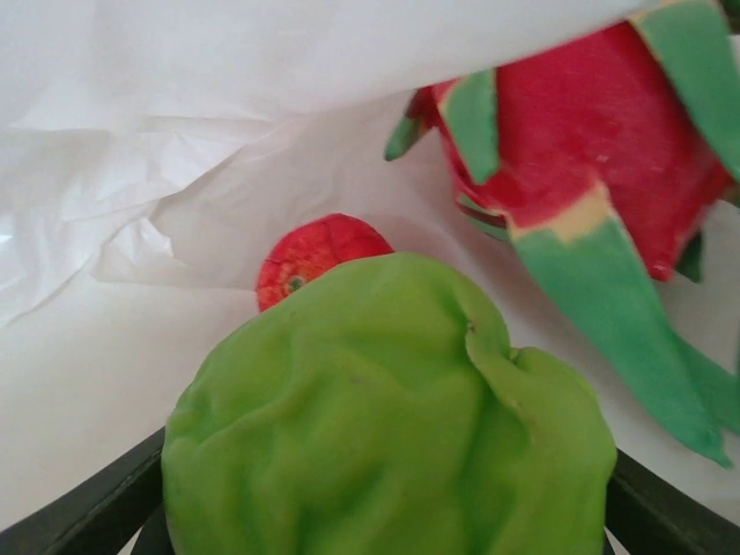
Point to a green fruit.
column 386, row 405
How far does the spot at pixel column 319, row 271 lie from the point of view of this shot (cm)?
Approximately 15.5 cm
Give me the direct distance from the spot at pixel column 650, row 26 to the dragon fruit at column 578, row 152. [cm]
Approximately 3.5 cm
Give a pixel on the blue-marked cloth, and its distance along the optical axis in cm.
I can't see the blue-marked cloth here.
